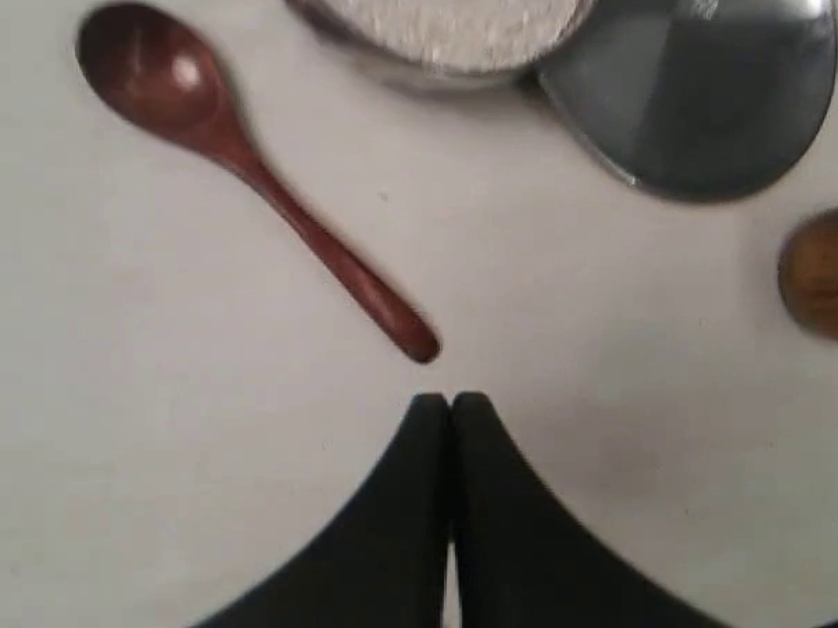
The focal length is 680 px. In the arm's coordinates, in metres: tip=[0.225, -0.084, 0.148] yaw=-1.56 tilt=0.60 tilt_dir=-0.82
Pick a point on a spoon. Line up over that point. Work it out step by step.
Spoon: at (834, 261)
Going straight down, the gripper lands at: (262, 358)
Error right in the image: about 0.261 m
Error up in the image: about 0.040 m
Image right, in the arm's axes = (cos(yaw), sin(yaw)) = (cos(-1.56), sin(-1.56)) = (0.011, -1.000)
Image up, in the arm's axes = (-sin(yaw), cos(yaw)) = (1.000, 0.011)
Move = error right * image right + error up * image up = 0.261 * (0.011, -1.000) + 0.040 * (1.000, 0.011) = (0.043, -0.261) m
Goal = tip + move = (0.225, -0.084) + (0.043, -0.261) = (0.268, -0.345) m
Length of the move = sqrt(0.043^2 + (-0.261)^2) = 0.265 m
Lined up already (within 0.02 m)? 0.265 >= 0.02, so no
